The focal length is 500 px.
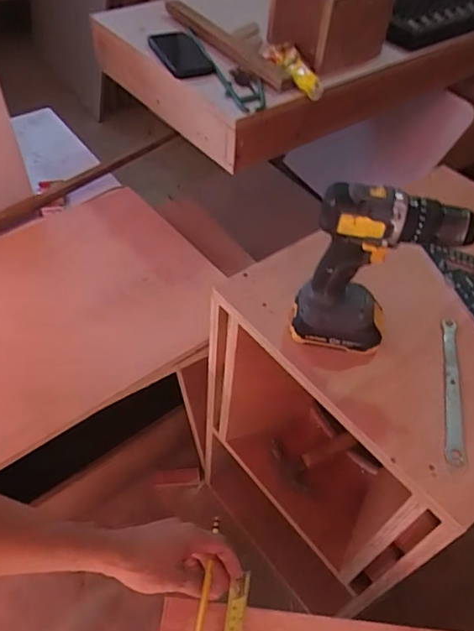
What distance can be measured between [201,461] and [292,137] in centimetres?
76.6

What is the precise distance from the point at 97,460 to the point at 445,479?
30.36 inches

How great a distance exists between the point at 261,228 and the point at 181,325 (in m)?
0.741

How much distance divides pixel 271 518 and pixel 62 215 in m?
0.838

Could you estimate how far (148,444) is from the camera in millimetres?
1146

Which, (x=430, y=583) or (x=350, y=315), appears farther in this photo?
(x=430, y=583)

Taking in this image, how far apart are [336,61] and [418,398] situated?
0.678 metres

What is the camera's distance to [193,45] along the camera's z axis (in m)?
1.043

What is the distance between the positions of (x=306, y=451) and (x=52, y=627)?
659mm

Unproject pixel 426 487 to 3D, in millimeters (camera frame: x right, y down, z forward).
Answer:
(207, 189, 542)

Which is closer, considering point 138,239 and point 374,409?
point 374,409

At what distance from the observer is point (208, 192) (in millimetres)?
1399

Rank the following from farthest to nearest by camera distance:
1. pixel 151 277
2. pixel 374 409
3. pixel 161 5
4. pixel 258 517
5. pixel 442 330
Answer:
pixel 258 517 > pixel 161 5 > pixel 151 277 > pixel 442 330 > pixel 374 409

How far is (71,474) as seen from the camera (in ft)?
3.404

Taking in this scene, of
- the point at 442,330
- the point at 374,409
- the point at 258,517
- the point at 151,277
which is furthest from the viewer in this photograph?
the point at 258,517

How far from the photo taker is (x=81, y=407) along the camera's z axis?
0.775 m

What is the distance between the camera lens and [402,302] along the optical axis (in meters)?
0.708

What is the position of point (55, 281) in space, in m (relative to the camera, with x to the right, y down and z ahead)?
(-0.343, -0.064, 0.944)

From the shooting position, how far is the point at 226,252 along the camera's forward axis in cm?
106.3

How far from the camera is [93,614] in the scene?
3.403ft

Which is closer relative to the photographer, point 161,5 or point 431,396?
point 431,396

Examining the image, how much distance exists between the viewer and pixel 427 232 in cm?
51.7

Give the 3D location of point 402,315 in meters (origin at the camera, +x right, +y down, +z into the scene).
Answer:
(0.229, 0.000, 0.692)
